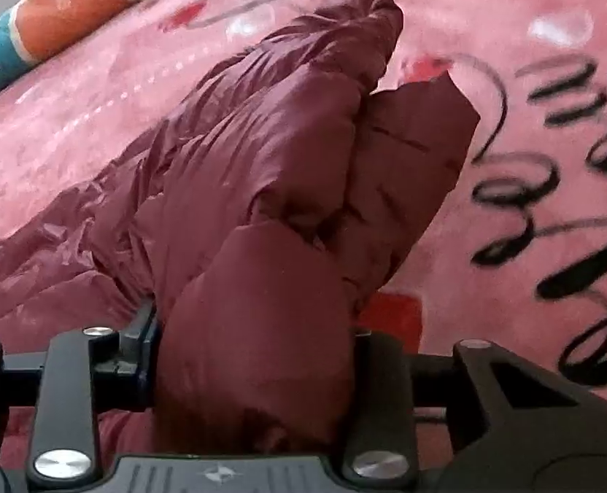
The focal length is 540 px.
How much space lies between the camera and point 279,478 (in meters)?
0.06

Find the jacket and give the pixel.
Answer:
(254, 224)

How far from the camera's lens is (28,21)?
2.718ft

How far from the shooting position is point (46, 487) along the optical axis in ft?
0.18

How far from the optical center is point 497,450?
2.54 inches
